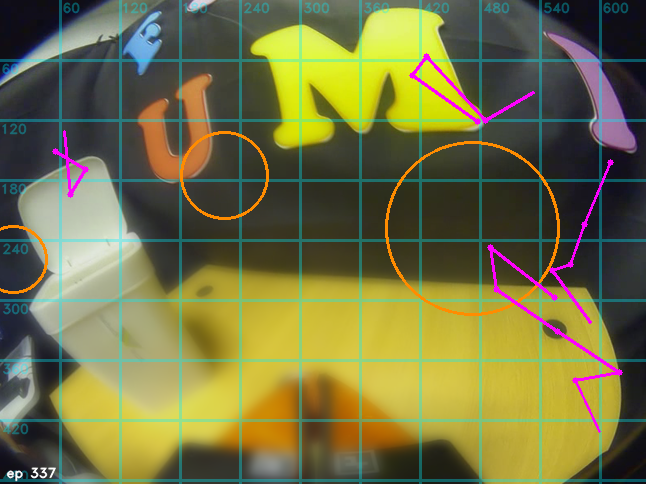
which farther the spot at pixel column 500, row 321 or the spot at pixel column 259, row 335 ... the spot at pixel column 259, row 335
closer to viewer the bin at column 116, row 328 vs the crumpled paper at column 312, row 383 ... the crumpled paper
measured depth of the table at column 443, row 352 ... 37.2cm
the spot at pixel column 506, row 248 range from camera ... 40.7cm
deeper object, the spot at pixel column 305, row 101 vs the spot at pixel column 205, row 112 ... the spot at pixel column 205, row 112
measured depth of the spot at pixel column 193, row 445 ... 5.1cm
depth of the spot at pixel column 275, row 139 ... 44.6cm
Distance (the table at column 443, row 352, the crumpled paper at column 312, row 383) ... 35.6cm
